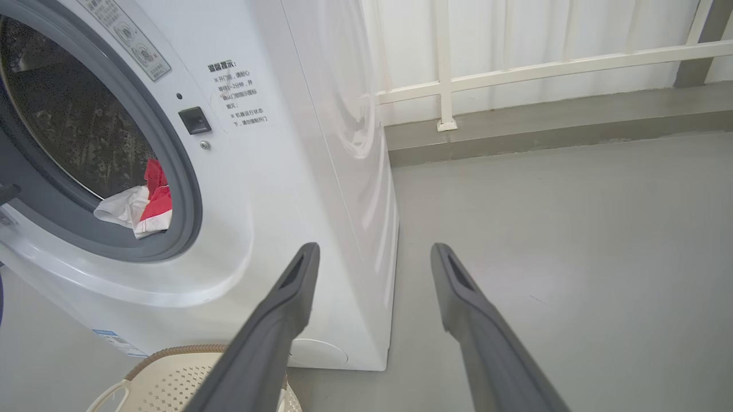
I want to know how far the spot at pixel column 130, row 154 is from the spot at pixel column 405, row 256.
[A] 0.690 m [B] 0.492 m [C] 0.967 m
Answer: [A]
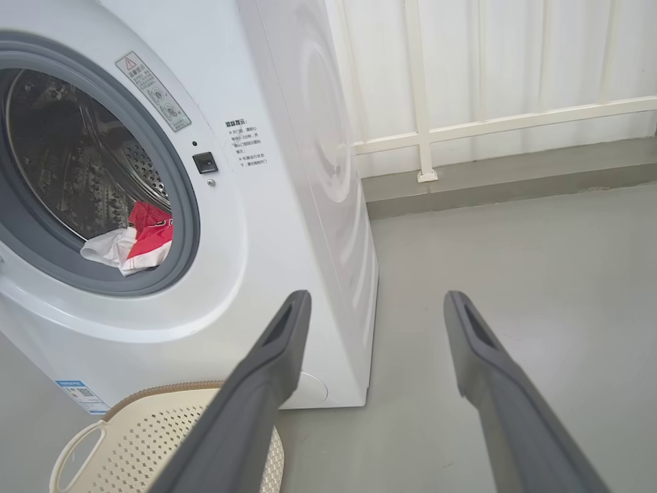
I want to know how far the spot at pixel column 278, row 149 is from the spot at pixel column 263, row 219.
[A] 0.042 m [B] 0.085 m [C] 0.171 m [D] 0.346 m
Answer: [B]
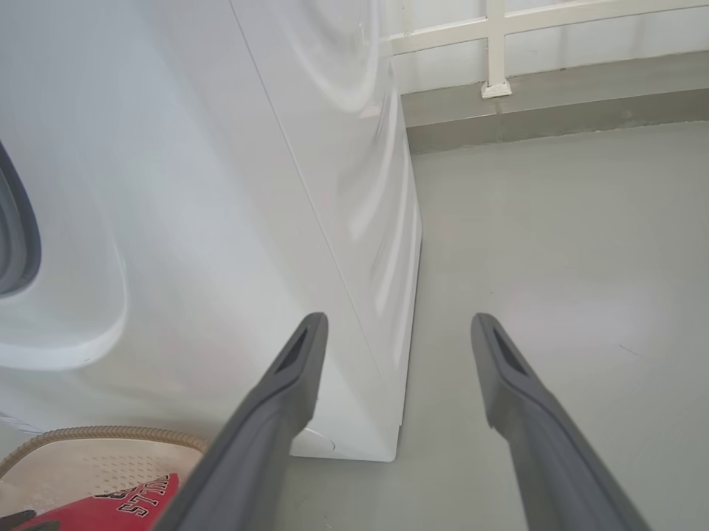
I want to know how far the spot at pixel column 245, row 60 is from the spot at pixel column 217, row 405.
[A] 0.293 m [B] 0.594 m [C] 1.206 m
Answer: [A]
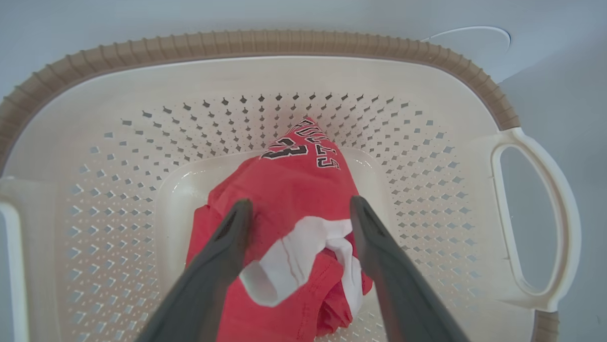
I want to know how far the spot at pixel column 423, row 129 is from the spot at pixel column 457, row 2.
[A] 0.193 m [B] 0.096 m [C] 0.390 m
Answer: [B]
